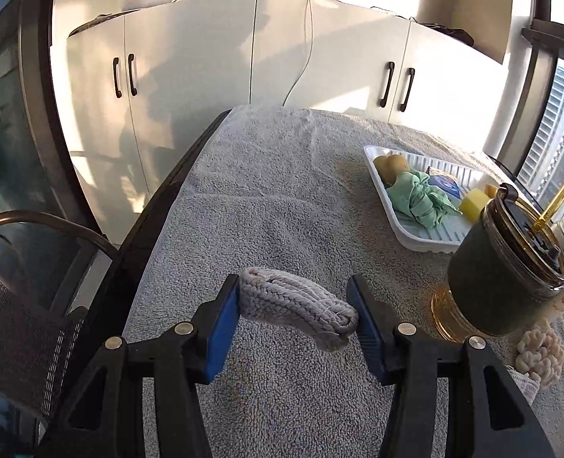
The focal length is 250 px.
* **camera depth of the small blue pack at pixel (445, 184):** 27.9 centimeters
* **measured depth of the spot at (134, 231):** 22.8 centimeters
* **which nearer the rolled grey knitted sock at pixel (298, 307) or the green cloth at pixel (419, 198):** The rolled grey knitted sock
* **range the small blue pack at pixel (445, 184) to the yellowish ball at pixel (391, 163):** 8.6 centimeters
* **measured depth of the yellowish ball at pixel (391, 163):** 28.3 centimeters
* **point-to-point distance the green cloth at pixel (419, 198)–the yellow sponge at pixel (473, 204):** 11.6 centimeters
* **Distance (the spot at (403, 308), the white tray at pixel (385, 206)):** 10.2 centimeters
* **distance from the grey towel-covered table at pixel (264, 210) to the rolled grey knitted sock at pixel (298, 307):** 16.6 centimeters
